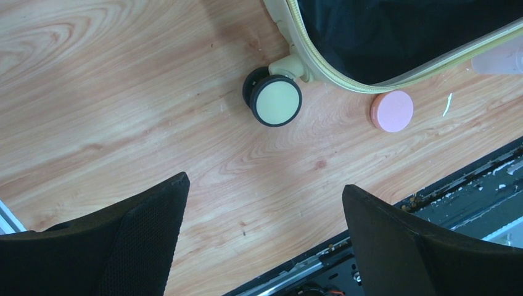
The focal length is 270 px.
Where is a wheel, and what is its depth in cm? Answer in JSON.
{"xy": [271, 90], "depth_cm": 26.4}
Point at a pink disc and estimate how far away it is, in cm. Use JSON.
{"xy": [393, 105], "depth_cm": 34.4}
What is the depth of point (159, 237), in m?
0.121
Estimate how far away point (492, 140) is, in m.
0.416
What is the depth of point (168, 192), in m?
0.132
